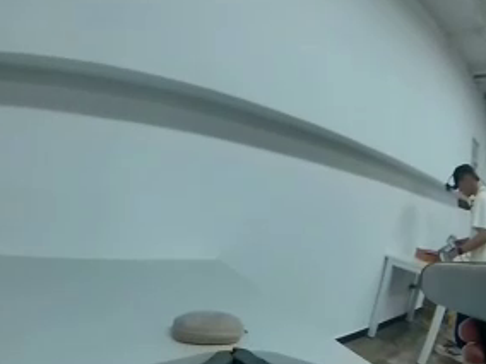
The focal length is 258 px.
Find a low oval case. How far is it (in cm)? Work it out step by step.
Pixel: (206, 329)
Edges: (170, 328), (244, 328)
Apparent span = 244 - 170 = 74 px
Real span ≈ 18.2 cm
Depth = focal length × real span / apparent span = 258 × 18.2 / 74 = 63.5 cm
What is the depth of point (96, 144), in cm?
101.4
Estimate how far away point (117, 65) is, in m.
0.853
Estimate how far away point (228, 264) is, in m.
1.397
